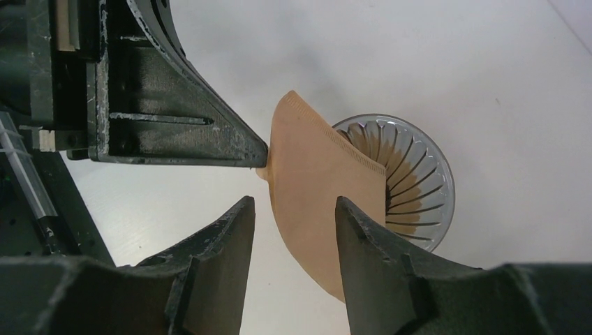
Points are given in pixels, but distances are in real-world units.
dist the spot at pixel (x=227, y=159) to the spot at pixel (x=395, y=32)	36 centimeters
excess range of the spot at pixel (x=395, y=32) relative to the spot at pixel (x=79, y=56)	28 centimeters
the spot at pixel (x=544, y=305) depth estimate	3 centimeters
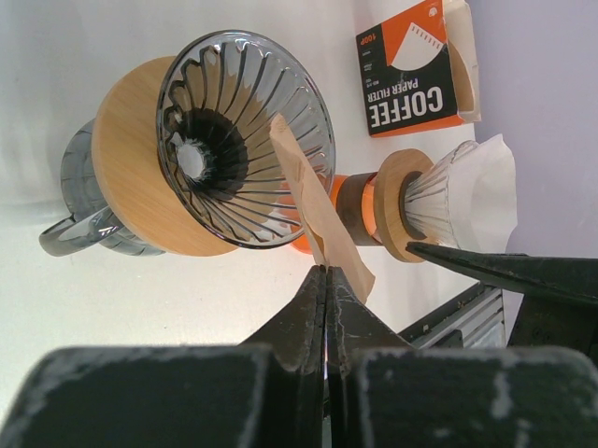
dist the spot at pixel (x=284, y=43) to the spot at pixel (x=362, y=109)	14 centimeters
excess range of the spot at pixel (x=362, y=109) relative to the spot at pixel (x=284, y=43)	9 centimeters
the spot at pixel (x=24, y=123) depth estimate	28 centimeters
